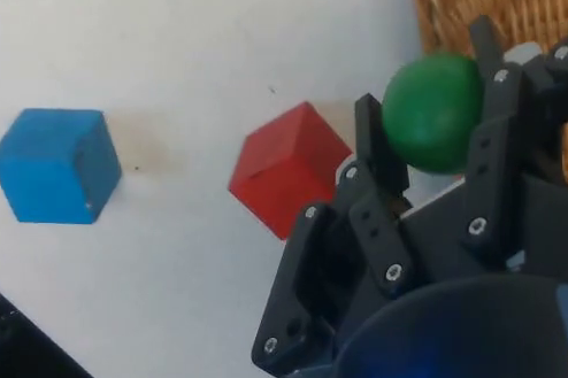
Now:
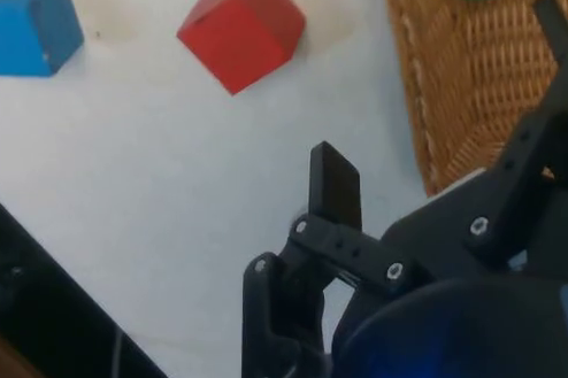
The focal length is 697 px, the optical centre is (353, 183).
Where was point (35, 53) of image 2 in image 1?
[76, 202]
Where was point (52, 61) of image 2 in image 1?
[93, 208]
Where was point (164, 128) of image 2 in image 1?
[202, 251]
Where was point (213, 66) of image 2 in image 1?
[265, 215]
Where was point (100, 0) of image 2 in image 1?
[141, 138]
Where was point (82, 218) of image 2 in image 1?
[111, 332]
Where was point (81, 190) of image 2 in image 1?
[111, 306]
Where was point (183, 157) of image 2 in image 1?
[219, 277]
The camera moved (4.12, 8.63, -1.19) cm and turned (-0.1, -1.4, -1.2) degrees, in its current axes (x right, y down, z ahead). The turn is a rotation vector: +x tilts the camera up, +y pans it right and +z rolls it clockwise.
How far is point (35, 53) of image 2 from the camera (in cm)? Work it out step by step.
In image 1: (76, 202)
Lens distortion: small
Corrected for the turn = (76, 202) rotated by (0.1, 1.4, 1.2) degrees = (95, 195)
Shift in y = 195 - 53 = 142 px
Pixels from centre = 195 - 183 = 12 px
Depth = (focal length * move down - pixels from centre * move ahead) / shift = (697 * 8.63 - 12 * (-1.19)) / 142 = (6015.11 - (-14.28)) / 142 = 6029.39 / 142 = 42.5 cm
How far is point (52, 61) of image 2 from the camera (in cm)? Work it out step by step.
In image 1: (93, 208)
Lens distortion: small
Corrected for the turn = (93, 208) rotated by (0.1, 1.4, 1.2) degrees = (112, 201)
Shift in y = 201 - 61 = 140 px
Pixels from centre = 201 - 183 = 18 px
Depth = (focal length * move down - pixels from centre * move ahead) / shift = (697 * 8.63 - 18 * (-1.19)) / 140 = (6015.11 - (-21.42)) / 140 = 6036.53 / 140 = 43.1 cm
